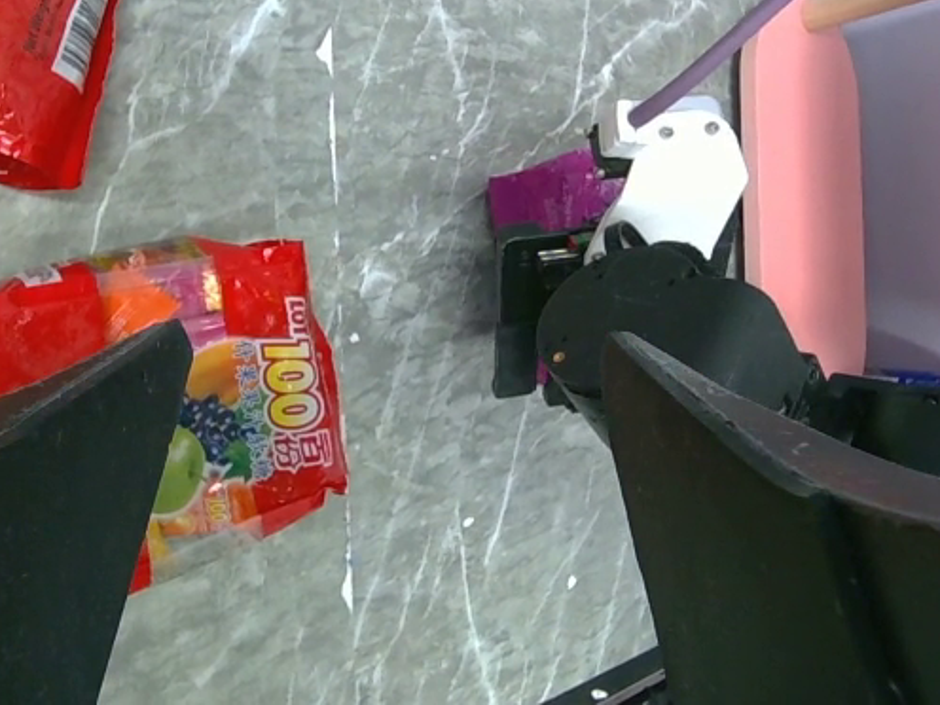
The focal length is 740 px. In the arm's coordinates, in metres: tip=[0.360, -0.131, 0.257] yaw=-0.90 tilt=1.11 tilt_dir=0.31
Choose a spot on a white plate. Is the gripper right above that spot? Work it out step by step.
White plate: pixel (679, 177)
Where the gripper would land: (108, 336)
Offset right in the image ≈ 0.169 m
Offset up in the image ≈ 0.066 m
Image right, in the arm's axes = (cos(yaw), sin(yaw)) = (cos(-0.90), sin(-0.90)) = (0.622, -0.783)
Image up, in the arm's axes = (-sin(yaw), cos(yaw)) = (0.783, 0.622)
Move = offset right × image right + offset up × image up = 0.169 × (0.622, -0.783) + 0.066 × (0.783, 0.622) = (0.157, -0.091) m
New position = tip + move = (0.360, -0.131) + (0.157, -0.091) = (0.517, -0.222) m
Distance to move = √(0.157² + (-0.091)²) = 0.181 m
Lined up (within 0.02 m)? 0.181 ≥ 0.02, so no
